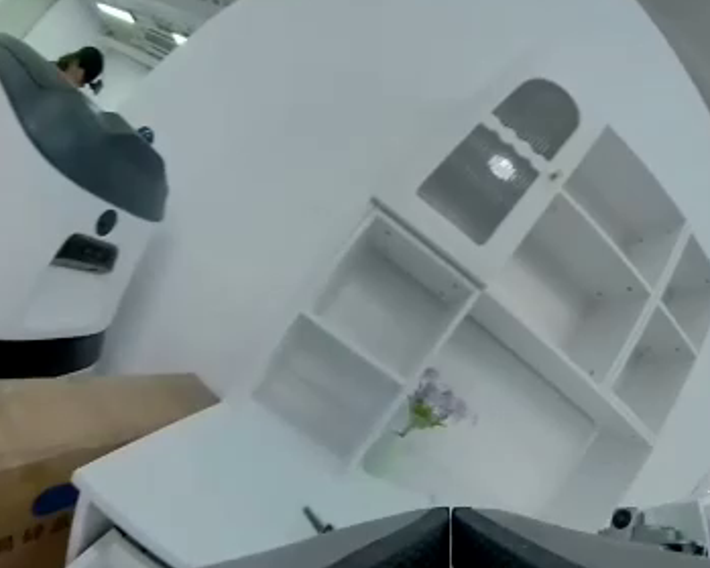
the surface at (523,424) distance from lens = 78 cm
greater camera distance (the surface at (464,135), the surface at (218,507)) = the surface at (464,135)
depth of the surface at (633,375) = 76 cm
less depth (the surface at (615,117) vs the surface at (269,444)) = the surface at (269,444)
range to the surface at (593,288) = 80 cm
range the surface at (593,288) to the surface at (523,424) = 51 cm
